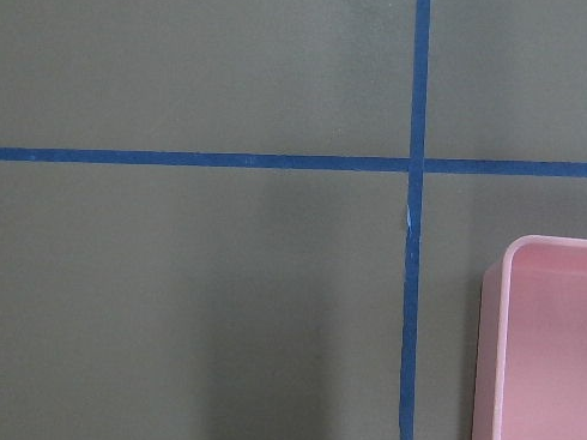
Prompt: What is the depth value of the point at (205, 326)?
Response: 15.9 inches

Prompt: Tell me the distance from the viewpoint to the point at (307, 55).
Response: 16.4 inches

Prompt: Quick one: depth of the point at (409, 435)?
Response: 14.7 inches

Prompt: Estimate how far from the lens the point at (216, 113) is.
Response: 16.6 inches

